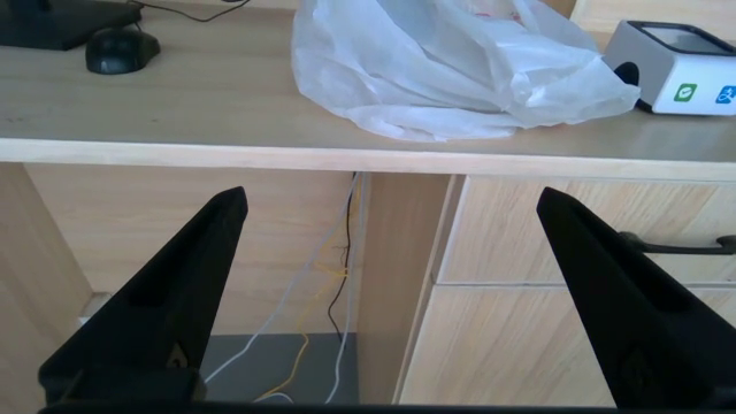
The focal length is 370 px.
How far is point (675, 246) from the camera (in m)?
0.367
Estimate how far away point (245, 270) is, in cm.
97.8
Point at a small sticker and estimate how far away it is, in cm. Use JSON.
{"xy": [685, 91], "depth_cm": 35.4}
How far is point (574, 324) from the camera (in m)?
0.442
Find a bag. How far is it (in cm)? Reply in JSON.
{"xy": [435, 69], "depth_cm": 27.0}
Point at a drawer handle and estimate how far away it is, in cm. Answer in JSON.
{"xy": [725, 242], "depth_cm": 36.0}
